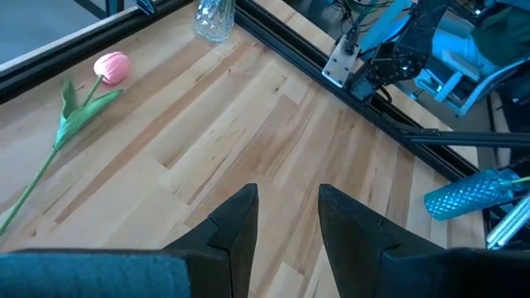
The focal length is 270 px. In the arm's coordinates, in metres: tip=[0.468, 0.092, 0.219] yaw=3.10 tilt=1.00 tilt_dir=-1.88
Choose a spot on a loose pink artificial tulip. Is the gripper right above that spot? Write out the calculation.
Loose pink artificial tulip: at (111, 66)
Going straight down, the gripper lands at: (196, 280)
Error right in the image ≈ -0.149 m
Error up in the image ≈ 0.233 m
Image right, in the arm's axes = (cos(yaw), sin(yaw)) = (cos(3.10), sin(3.10)) = (-0.999, 0.042)
Image up, in the arm's axes = (-sin(yaw), cos(yaw)) = (-0.042, -0.999)
Move = error right * image right + error up * image up = -0.149 * (-0.999, 0.042) + 0.233 * (-0.042, -0.999) = (0.139, -0.239) m
Target = tip + move = (0.468, 0.092) + (0.139, -0.239) = (0.607, -0.147) m
Distance to move = sqrt(0.139^2 + (-0.239)^2) = 0.276 m
Lined up (within 0.02 m)? 0.276 >= 0.02, so no
